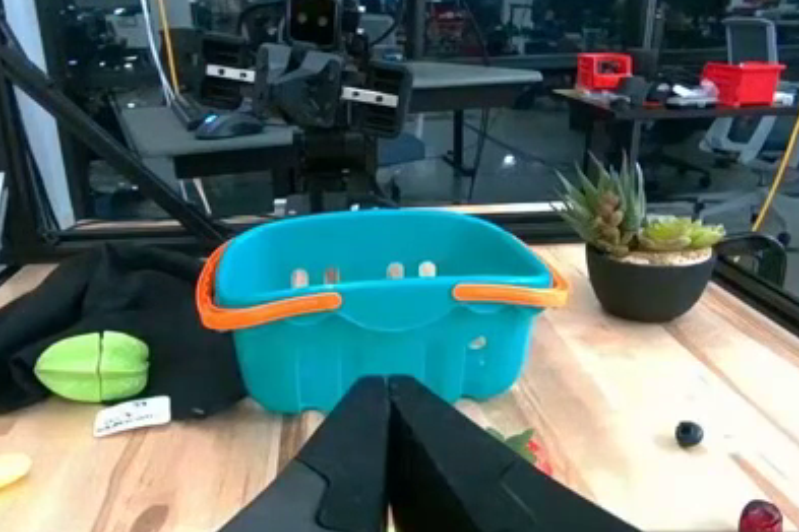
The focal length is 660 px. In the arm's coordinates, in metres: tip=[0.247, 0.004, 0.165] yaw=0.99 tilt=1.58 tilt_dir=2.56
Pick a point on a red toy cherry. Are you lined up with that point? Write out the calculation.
Red toy cherry: pixel (761, 518)
Going straight down, the gripper lands: below the image
Gap right in the image ≈ 0.193 m
Gap up in the image ≈ 0.163 m
Image right, in the arm's axes = (cos(yaw), sin(yaw)) = (cos(0.99), sin(0.99)) = (0.549, 0.836)
Image up, in the arm's axes = (-sin(yaw), cos(yaw)) = (-0.836, 0.549)
Move = gap right · image right + gap up · image up = 0.193 · (0.549, 0.836) + 0.163 · (-0.836, 0.549) = (-0.030, 0.251) m
New position = tip + move = (0.247, 0.004) + (-0.030, 0.251) = (0.217, 0.255) m
Length of the move = √((-0.030)² + 0.251²) = 0.253 m
Lined up (within 0.02 m)? 0.253 ≥ 0.02, so no
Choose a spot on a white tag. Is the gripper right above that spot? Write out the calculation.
White tag: pixel (139, 413)
Going straight down, the gripper lands: below the image
Gap right in the image ≈ -0.143 m
Gap up in the image ≈ 0.293 m
Image right, in the arm's axes = (cos(yaw), sin(yaw)) = (cos(0.99), sin(0.99)) = (0.549, 0.836)
Image up, in the arm's axes = (-sin(yaw), cos(yaw)) = (-0.836, 0.549)
Move = gap right · image right + gap up · image up = -0.143 · (0.549, 0.836) + 0.293 · (-0.836, 0.549) = (-0.323, 0.041) m
New position = tip + move = (0.247, 0.004) + (-0.323, 0.041) = (-0.076, 0.045) m
Length of the move = √((-0.323)² + 0.041²) = 0.326 m
Lined up (within 0.02 m)? 0.326 ≥ 0.02, so no
